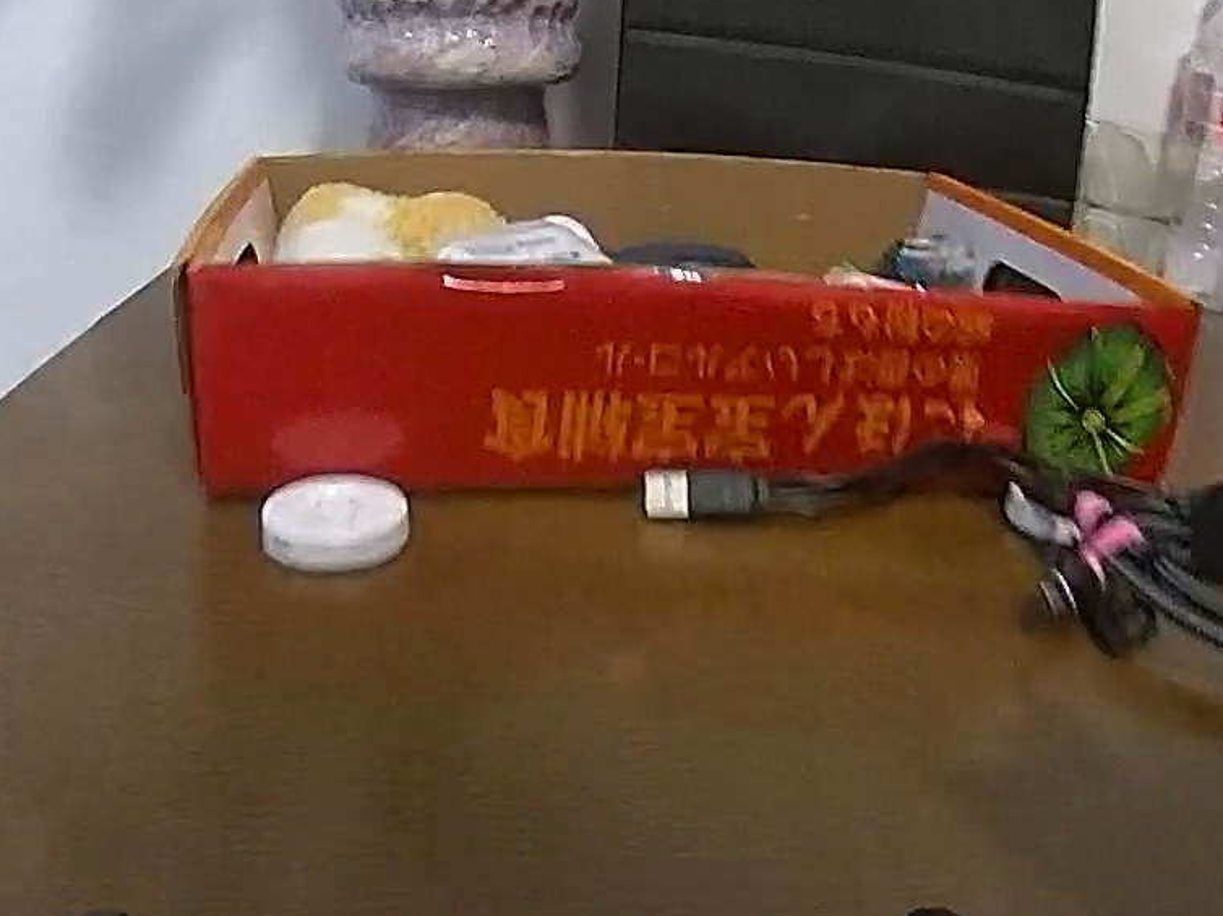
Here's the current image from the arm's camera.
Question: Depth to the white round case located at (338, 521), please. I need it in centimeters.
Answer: I'd say 32.4 centimeters.

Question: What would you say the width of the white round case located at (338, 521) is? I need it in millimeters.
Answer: The white round case located at (338, 521): about 40 millimeters.

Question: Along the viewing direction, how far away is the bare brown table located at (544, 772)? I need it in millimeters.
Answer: Roughly 249 millimeters.

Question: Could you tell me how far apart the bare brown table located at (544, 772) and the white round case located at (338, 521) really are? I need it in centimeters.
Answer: That's roughly 10.9 centimeters.

